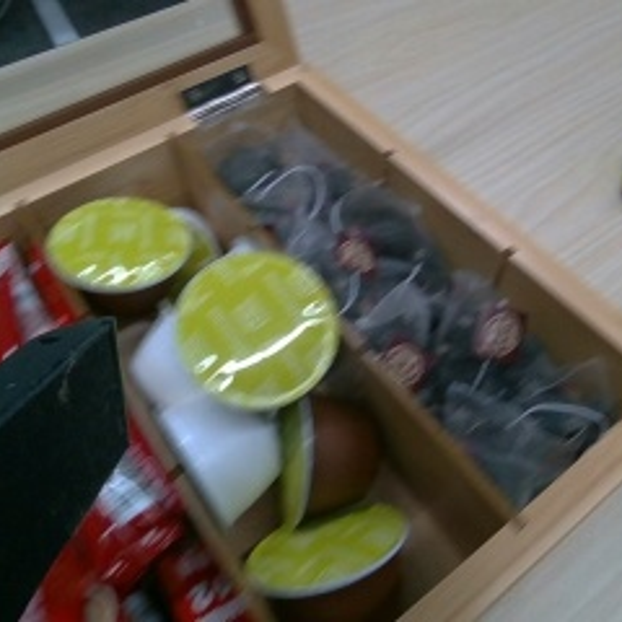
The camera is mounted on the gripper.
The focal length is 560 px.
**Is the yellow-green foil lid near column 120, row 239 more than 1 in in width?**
Yes

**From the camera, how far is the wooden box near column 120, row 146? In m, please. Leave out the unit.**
0.246

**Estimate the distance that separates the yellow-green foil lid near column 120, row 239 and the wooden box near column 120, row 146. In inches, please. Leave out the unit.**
2.0

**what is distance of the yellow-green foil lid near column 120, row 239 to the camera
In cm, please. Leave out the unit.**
22.2

